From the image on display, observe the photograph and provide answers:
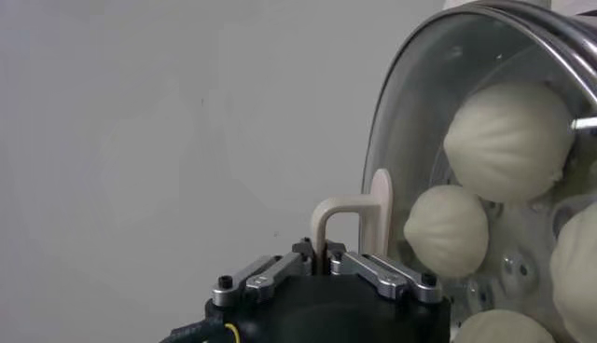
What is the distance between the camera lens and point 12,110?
1.668 feet

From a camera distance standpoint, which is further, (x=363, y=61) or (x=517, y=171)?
(x=363, y=61)

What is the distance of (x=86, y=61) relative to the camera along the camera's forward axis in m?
0.51

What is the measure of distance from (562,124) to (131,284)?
611 millimetres

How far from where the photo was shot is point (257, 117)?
0.53m

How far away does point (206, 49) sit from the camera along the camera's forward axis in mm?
510

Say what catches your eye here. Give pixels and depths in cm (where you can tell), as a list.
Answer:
- glass lid (438, 140)
- steamed baozi (508, 140): 17.2 cm

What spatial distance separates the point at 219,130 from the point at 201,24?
175mm

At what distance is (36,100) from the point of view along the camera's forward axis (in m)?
0.51

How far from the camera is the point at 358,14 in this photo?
518mm

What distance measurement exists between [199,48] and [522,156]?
19.37 inches

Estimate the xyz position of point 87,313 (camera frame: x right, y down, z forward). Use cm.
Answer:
(-37.4, 24.3, 52.9)

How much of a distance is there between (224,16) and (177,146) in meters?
0.23

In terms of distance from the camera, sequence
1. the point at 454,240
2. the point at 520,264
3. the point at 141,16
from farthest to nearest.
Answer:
the point at 141,16 → the point at 454,240 → the point at 520,264

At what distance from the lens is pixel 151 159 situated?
522 mm

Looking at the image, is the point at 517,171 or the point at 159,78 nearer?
the point at 517,171

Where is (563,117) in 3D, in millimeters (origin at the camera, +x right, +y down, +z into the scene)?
(146, -31, 169)

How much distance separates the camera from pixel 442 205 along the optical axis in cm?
24.8
